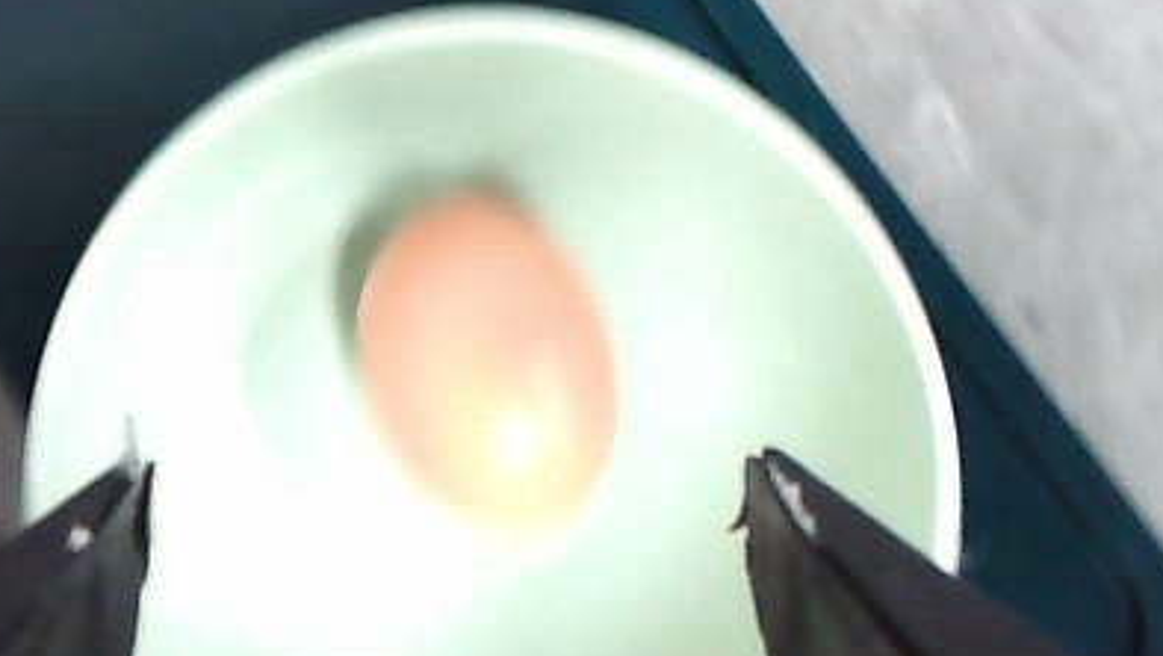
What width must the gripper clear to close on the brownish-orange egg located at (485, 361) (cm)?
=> 4.5 cm.
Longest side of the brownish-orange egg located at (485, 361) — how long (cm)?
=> 6.3 cm.
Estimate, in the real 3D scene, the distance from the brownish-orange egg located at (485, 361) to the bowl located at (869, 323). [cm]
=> 6.6 cm.
